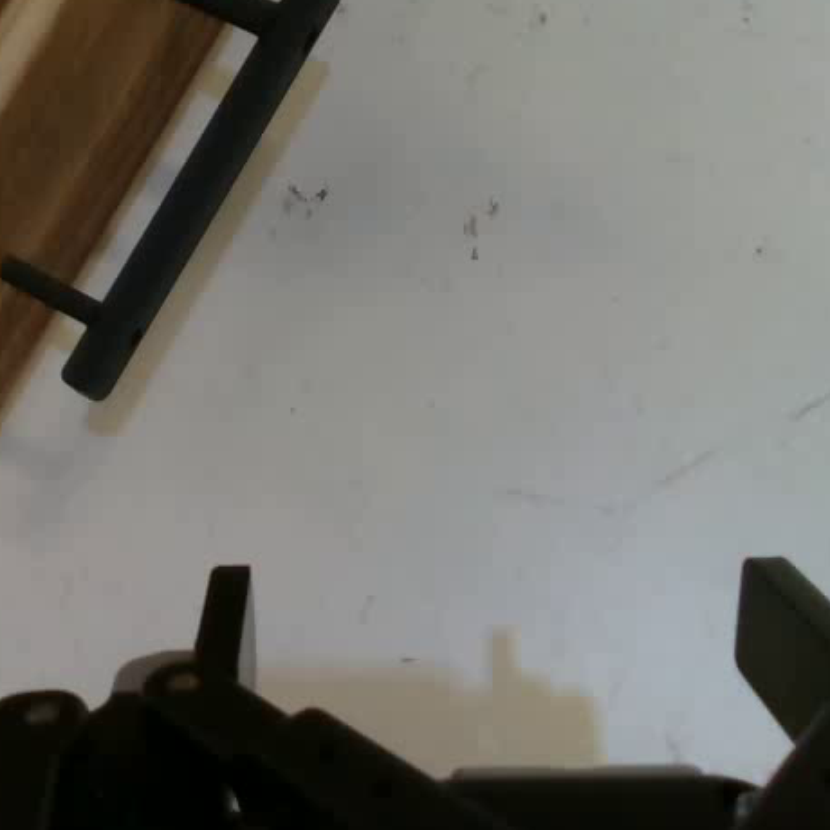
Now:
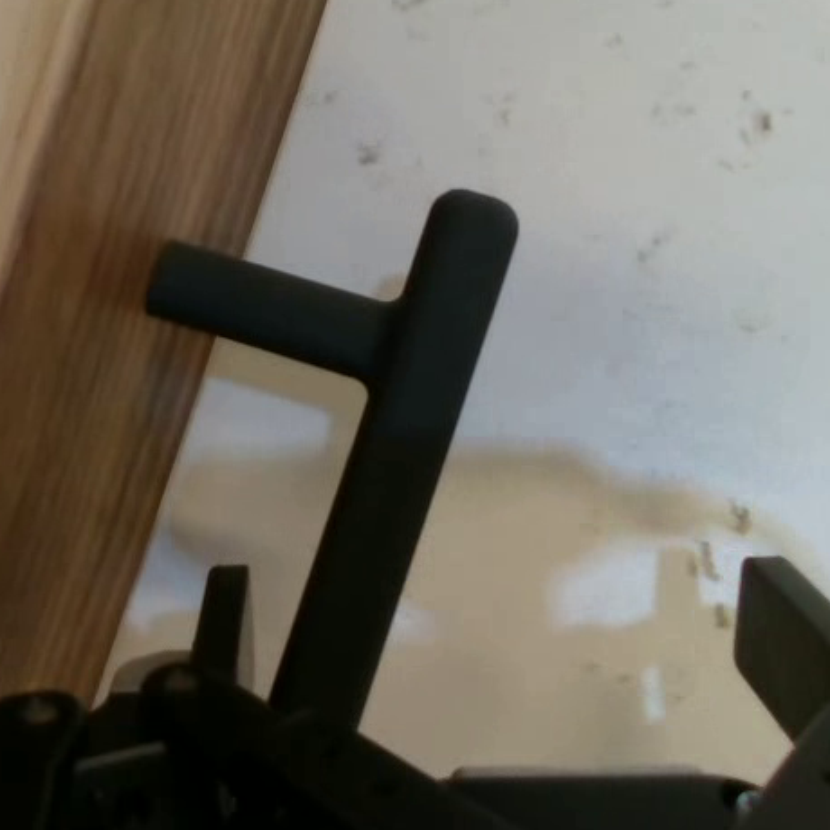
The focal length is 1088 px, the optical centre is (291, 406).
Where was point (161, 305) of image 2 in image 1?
[220, 8]
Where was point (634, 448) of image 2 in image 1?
[447, 168]
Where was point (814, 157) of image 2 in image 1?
[564, 38]
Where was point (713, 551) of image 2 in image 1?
[475, 221]
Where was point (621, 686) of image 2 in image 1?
[416, 281]
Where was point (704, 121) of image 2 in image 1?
[514, 14]
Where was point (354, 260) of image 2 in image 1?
[323, 60]
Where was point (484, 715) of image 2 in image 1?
[344, 289]
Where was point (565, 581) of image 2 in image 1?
[399, 229]
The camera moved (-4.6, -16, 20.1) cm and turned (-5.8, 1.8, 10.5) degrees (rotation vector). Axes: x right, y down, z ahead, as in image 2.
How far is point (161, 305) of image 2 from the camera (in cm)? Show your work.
Same point in image 1: (220, 8)
Lens distortion: small
With the camera's turn undone = (220, 8) rotated by (5.8, -1.8, -10.5) degrees = (97, -99)
Parallax in y = -99 - 305 = -404 px
Pixels from centre = -99 - 406 = -505 px
Depth = (focal length * move down - pixels from centre * move ahead) / parallax = (1088 * (-16) - (-505) * 20.1) / (-404) = (-17408 - (-10150.5)) / (-404) = -7257.5 / (-404) = 18.0 cm
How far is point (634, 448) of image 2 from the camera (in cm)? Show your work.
Same point in image 1: (447, 168)
Lens distortion: small
With the camera's turn undone = (447, 168) rotated by (5.8, -1.8, -10.5) degrees = (359, 29)
Parallax in y = 29 - 448 = -419 px
Pixels from centre = 29 - 406 = -377 px
Depth = (focal length * move down - pixels from centre * move ahead) / parallax = (1088 * (-16) - (-377) * 20.1) / (-419) = (-17408 - (-7577.7)) / (-419) = -9830.3 / (-419) = 23.5 cm
